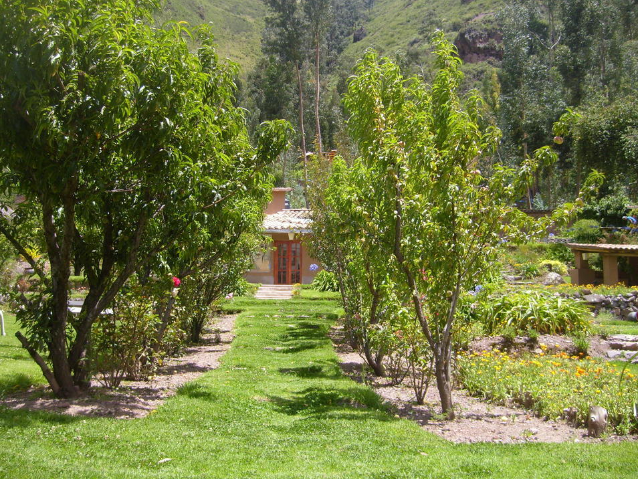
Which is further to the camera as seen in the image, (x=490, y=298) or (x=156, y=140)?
(x=490, y=298)

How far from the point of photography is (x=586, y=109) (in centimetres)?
3064

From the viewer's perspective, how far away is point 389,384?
8.75 meters

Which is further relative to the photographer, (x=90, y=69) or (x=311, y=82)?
(x=311, y=82)

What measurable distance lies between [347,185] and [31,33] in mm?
4611

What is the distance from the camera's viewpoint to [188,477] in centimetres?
434

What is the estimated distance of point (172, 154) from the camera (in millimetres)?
5904

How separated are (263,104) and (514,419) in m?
42.3

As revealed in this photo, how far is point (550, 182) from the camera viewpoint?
1749 inches

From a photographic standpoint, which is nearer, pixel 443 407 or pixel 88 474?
pixel 88 474

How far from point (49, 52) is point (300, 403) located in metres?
4.54

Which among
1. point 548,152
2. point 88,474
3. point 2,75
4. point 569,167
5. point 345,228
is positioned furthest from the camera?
point 569,167

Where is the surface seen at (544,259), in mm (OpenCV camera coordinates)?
(8818, 770, 23365)

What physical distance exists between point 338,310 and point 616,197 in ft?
55.3

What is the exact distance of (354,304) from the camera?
10542 mm

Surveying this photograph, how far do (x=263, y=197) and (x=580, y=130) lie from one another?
951 inches

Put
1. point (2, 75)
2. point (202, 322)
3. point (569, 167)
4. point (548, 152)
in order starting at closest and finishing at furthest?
point (2, 75)
point (548, 152)
point (202, 322)
point (569, 167)

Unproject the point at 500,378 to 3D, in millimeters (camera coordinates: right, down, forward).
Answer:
(2343, 1790, 7727)

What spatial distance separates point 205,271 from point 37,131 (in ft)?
18.4

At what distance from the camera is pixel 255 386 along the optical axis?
7.96 meters

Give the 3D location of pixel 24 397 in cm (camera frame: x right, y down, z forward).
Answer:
(-320, 171, 652)

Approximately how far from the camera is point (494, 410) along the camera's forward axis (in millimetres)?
7088

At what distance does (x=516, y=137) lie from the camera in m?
43.4
